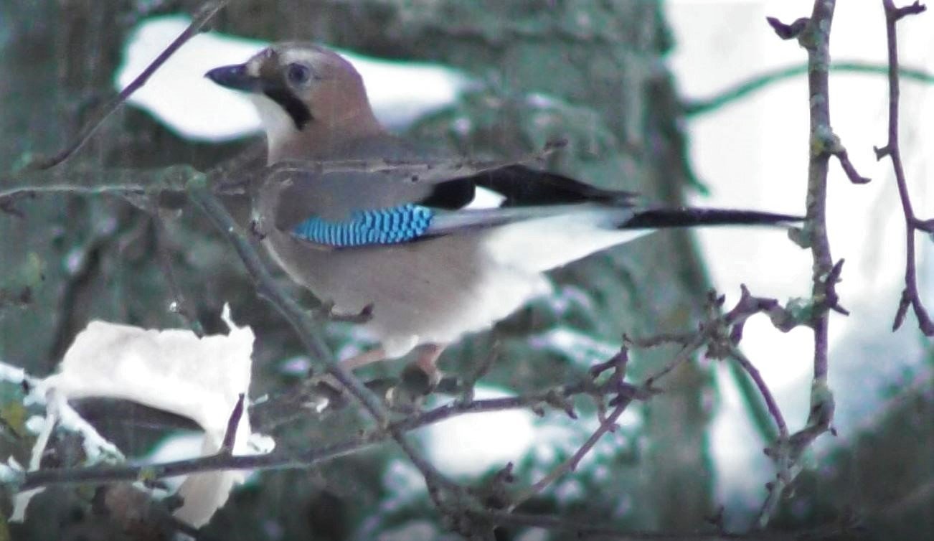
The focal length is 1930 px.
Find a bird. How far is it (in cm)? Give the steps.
Pixel: (416, 215)
Edges: (206, 74), (798, 219)
Size in the image = √((798 − 206)² + (219 − 74)²) = 609 px
Physical size ≈ 33.0 cm
Distance from the camera = focal length × physical size / size in the image = 1930 × 33.0 / 609 = 104.6 cm
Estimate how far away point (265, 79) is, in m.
1.026
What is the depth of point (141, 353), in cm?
87.4
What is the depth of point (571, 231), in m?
1.022
